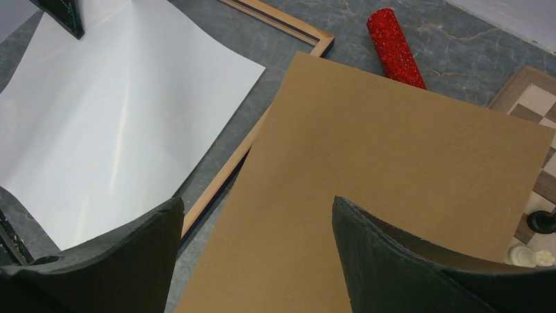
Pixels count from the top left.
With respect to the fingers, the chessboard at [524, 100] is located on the right.
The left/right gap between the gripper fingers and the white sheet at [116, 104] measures 0.220 m to the left.
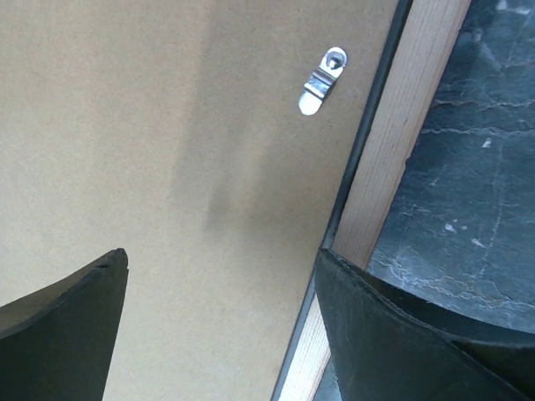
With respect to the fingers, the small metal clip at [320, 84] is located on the right.
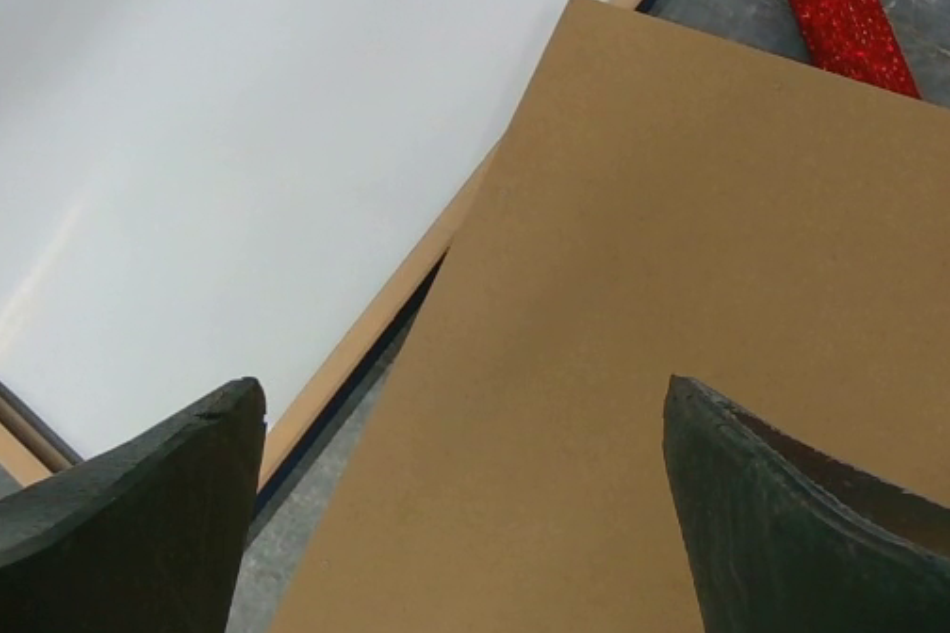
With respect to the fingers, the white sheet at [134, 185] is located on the left.
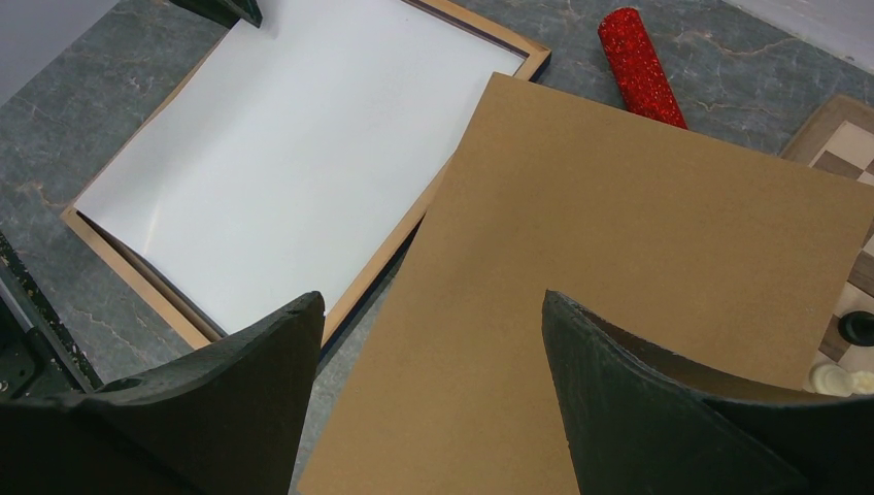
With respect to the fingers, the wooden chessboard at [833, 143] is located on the right.
